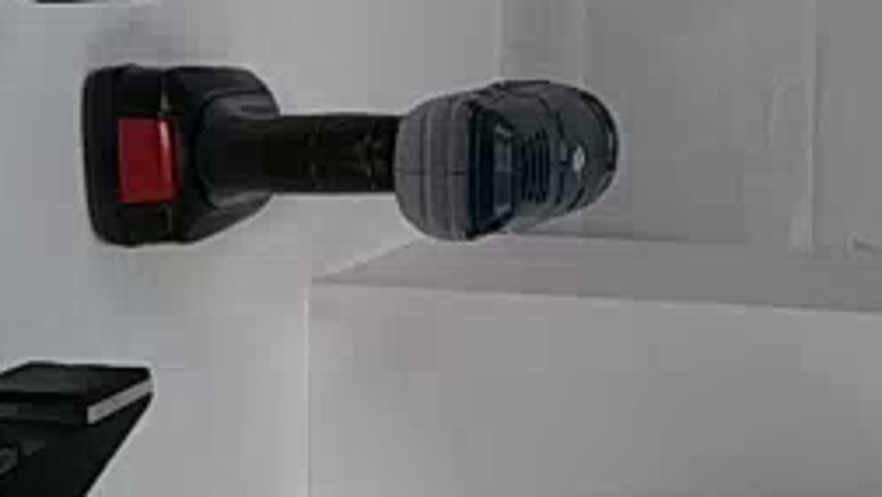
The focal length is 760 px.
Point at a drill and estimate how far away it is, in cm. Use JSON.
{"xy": [498, 159], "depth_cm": 20.9}
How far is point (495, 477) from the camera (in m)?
0.423
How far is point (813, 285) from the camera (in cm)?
46.4
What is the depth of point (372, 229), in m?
0.549
